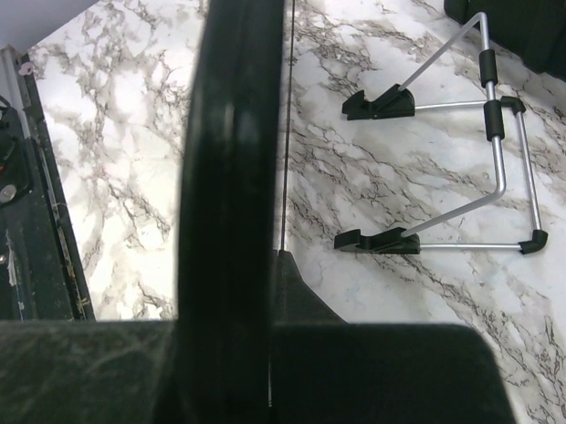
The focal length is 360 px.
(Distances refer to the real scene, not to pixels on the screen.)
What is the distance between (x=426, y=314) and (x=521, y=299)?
7.4 centimetres

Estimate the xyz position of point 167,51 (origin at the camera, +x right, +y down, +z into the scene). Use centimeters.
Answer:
(-17.6, -24.4, 54.3)

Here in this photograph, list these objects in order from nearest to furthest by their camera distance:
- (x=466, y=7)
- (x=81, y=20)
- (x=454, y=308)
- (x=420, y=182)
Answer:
(x=454, y=308), (x=420, y=182), (x=466, y=7), (x=81, y=20)

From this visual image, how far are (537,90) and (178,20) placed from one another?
1.662 feet

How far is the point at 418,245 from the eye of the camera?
308mm

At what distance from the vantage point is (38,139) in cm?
55.3

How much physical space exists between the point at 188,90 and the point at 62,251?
0.265 meters

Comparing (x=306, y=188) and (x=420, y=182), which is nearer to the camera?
(x=420, y=182)

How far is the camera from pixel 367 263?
0.329 metres

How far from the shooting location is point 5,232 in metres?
0.486

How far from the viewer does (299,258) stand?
35.0 cm

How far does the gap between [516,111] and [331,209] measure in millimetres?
199

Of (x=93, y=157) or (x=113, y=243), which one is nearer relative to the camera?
(x=113, y=243)

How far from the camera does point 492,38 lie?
379mm

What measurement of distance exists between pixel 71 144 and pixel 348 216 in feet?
1.389

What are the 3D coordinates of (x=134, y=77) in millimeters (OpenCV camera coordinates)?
(-225, -205, 542)

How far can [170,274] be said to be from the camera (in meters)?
0.386

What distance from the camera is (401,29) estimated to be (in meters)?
0.427

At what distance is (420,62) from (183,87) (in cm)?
31.1

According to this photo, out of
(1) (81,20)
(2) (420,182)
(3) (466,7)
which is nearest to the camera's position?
(2) (420,182)

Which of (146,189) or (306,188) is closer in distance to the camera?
(306,188)

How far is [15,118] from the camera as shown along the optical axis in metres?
0.589

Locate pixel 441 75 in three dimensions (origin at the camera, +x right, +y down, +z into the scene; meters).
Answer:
(0.172, -0.148, 0.385)
